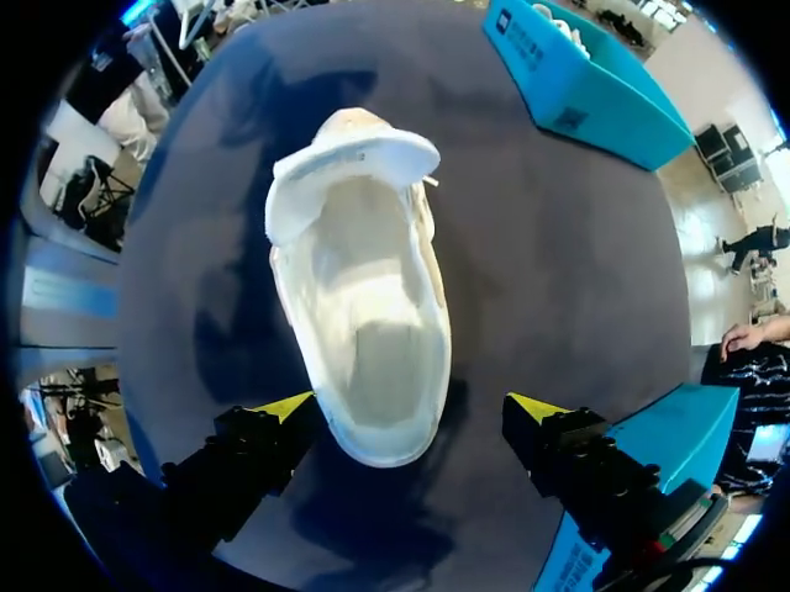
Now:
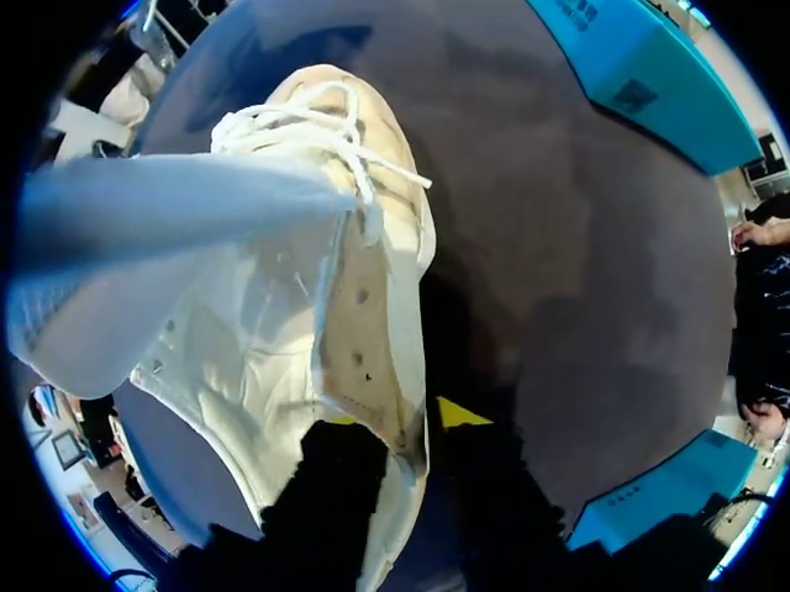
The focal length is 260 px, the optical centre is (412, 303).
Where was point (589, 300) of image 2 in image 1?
[544, 265]
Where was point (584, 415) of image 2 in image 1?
[557, 352]
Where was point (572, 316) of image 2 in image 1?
[532, 275]
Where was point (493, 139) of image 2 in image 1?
[467, 162]
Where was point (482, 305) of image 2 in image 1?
[467, 268]
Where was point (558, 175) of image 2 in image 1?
[514, 183]
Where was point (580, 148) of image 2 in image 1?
[530, 163]
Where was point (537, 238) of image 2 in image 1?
[501, 225]
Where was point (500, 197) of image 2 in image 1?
[474, 200]
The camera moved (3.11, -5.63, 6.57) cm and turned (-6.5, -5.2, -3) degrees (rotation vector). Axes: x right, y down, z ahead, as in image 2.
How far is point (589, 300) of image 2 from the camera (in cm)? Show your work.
Same point in image 1: (544, 265)
Lens distortion: too large to triangulate
Depth ≈ 15.9 cm
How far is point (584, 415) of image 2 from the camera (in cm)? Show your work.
Same point in image 1: (557, 352)
Lens distortion: too large to triangulate
Depth ≈ 16.0 cm
